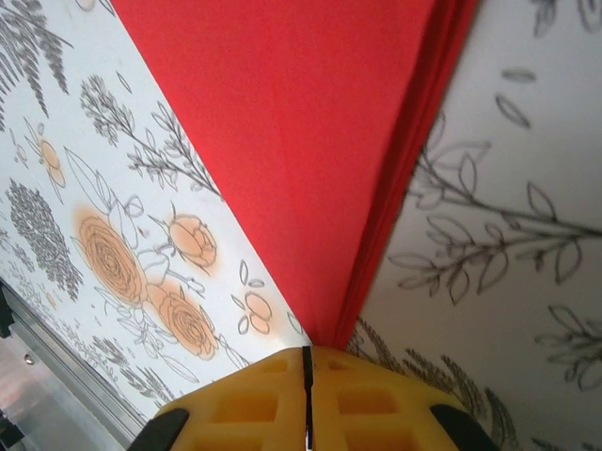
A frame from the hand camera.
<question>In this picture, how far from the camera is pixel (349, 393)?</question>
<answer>7.1 cm.</answer>
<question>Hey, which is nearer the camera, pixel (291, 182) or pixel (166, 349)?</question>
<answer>Pixel (291, 182).</answer>
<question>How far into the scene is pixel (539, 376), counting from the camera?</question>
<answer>6.2 cm.</answer>
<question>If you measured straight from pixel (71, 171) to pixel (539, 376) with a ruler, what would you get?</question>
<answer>14.5 cm.</answer>
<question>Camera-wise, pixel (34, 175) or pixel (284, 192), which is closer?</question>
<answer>Pixel (284, 192).</answer>
